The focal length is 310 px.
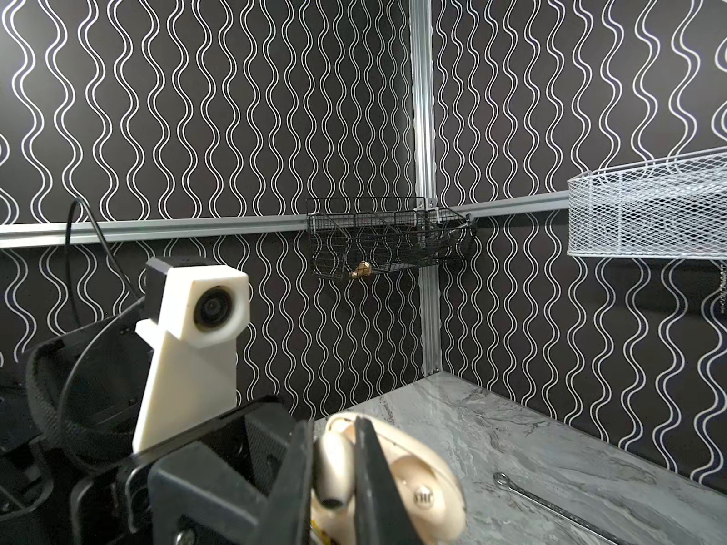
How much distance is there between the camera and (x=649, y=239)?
41.7 centimetres

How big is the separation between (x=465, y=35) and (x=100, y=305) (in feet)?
3.027

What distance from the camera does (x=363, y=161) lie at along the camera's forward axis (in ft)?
2.414

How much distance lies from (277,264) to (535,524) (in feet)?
1.797

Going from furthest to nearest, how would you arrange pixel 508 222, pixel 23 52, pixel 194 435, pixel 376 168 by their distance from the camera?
1. pixel 376 168
2. pixel 508 222
3. pixel 23 52
4. pixel 194 435

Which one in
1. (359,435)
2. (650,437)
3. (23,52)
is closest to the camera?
(359,435)

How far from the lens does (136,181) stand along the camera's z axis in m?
0.471

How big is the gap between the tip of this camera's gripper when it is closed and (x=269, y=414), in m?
0.068

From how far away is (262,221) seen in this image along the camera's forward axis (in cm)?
57.9

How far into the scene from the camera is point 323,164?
671 millimetres

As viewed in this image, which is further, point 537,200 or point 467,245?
point 467,245

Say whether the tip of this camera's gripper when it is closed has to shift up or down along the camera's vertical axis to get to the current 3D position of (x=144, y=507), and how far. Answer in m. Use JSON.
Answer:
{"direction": "down", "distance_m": 0.035}

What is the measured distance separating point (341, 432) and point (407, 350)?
0.805 m

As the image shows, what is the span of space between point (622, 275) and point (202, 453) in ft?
2.183

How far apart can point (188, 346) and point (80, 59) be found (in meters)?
0.561

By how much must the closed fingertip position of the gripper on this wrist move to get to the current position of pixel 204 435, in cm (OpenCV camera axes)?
(-6.1, 2.1, 3.7)

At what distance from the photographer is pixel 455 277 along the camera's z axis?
0.832 meters

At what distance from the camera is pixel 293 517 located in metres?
0.059

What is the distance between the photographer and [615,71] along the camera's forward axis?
0.537 metres

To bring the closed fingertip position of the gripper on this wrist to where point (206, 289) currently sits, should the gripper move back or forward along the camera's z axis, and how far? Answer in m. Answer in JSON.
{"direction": "forward", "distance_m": 0.032}

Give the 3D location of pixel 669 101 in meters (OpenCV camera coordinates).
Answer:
(0.446, -0.238, 0.494)

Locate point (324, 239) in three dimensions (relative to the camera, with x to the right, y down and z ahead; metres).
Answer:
(-0.094, -0.071, 0.680)

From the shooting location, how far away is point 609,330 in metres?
0.582

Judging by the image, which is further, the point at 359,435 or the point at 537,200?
the point at 537,200

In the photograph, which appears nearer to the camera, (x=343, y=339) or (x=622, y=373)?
(x=622, y=373)

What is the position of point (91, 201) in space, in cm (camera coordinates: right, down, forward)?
(-43.4, -10.6, 43.8)

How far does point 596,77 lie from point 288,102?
55.5 cm
